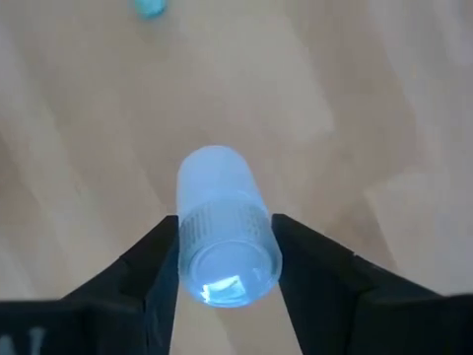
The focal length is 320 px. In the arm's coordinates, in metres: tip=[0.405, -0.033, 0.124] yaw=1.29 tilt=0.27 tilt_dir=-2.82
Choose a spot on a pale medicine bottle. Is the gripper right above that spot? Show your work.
Pale medicine bottle: pixel (218, 227)
Going straight down, the gripper lands at: (227, 229)
Offset right in the image: about -0.001 m
Offset up in the image: about 0.005 m
Image right, in the arm's axes = (cos(yaw), sin(yaw)) = (cos(1.29), sin(1.29)) = (0.277, 0.961)
Image up, in the arm's axes = (-sin(yaw), cos(yaw)) = (-0.961, 0.277)
Move = offset right * image right + offset up * image up = -0.001 * (0.277, 0.961) + 0.005 * (-0.961, 0.277) = (-0.005, 0.000) m
Goal = tip + move = (0.405, -0.033) + (-0.005, 0.000) = (0.400, -0.033) m
Length of the move = sqrt((-0.005)^2 + 0.000^2) = 0.005 m
Lined up (within 0.02 m)? 0.005 < 0.02, so yes
